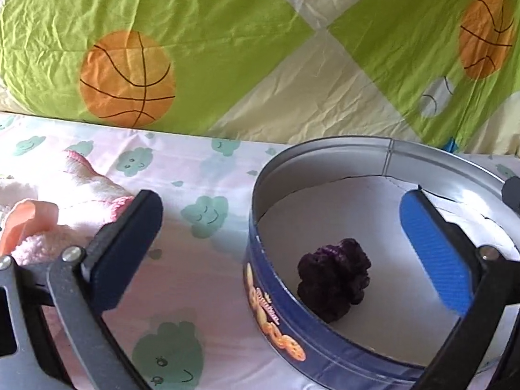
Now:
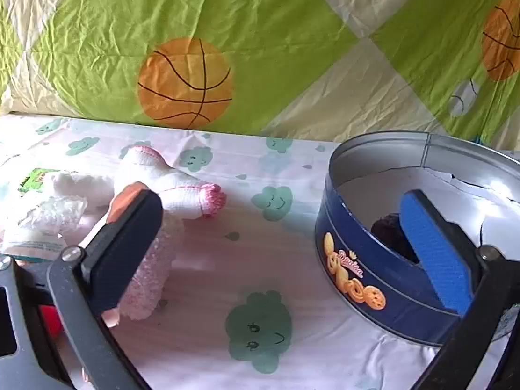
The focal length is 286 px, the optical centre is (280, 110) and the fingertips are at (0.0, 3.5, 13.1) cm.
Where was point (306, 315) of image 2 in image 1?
[221, 354]
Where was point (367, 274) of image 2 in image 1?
[282, 322]
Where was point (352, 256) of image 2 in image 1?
[267, 298]
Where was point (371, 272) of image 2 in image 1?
[286, 322]
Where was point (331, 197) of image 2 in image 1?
[252, 223]
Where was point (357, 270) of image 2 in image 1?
[273, 315]
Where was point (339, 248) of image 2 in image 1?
[257, 285]
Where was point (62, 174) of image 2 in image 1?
out of view
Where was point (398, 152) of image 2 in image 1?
[355, 159]
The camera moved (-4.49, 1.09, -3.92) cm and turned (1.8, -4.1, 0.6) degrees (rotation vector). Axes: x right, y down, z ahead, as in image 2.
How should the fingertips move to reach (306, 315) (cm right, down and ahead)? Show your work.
In image 1: (221, 354)
Lens distortion: too large to triangulate
Depth ≈ 16.4 cm
Right of the camera ≈ 1.9 cm
Down from the camera ≈ 14.5 cm
Offset = (right, down, depth) - fingertips = (1.9, 14.5, 16.4) - (0.0, 3.5, 13.1) = (1.9, 11.0, 3.3) cm
Between the fingers? no
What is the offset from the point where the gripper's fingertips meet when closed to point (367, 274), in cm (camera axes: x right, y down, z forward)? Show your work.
In image 1: (282, 322)
Lens distortion: too large to triangulate
Depth ≈ 15.6 cm
Right of the camera ≈ 5.6 cm
Down from the camera ≈ 10.5 cm
Offset = (right, down, depth) - fingertips = (5.6, 10.5, 15.6) - (0.0, 3.5, 13.1) = (5.6, 7.0, 2.5) cm
Between the fingers? no
